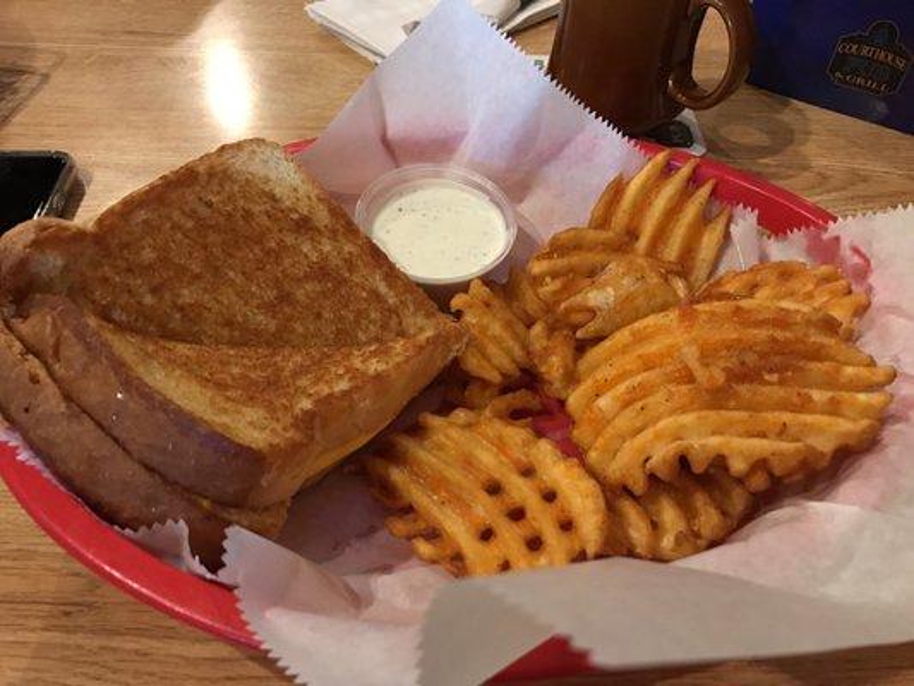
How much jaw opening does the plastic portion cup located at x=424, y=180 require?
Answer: 62mm
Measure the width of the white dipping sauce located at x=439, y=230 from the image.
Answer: 53mm
